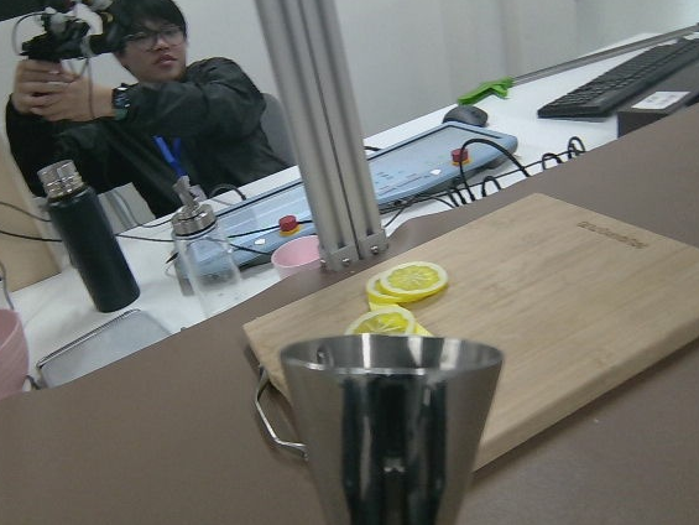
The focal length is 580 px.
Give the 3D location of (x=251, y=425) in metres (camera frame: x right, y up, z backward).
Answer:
(-0.071, -0.118, -0.417)

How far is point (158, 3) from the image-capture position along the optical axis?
1.333 metres

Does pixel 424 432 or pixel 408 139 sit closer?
pixel 424 432

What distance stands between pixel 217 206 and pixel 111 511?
33.98 inches

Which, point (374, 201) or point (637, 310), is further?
point (374, 201)

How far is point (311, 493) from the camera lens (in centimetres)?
35.1

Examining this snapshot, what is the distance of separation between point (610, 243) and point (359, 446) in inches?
17.09

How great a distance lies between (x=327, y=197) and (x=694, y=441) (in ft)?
1.153

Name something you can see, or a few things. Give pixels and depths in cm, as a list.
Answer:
- polished steel cone-shaped jigger [391,411]: 10.7 cm
- dark jacket [178,91]: 116.2 cm

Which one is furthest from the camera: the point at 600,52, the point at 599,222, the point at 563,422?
the point at 600,52

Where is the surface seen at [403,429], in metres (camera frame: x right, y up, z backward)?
(0.010, -0.031, -0.107)

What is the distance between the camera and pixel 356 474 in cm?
11.3

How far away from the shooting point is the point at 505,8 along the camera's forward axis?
245.2cm

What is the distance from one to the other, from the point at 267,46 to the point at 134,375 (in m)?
0.311

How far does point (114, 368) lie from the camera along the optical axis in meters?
0.530

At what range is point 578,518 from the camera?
0.975 feet

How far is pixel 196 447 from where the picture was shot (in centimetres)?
41.2

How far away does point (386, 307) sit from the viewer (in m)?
0.459
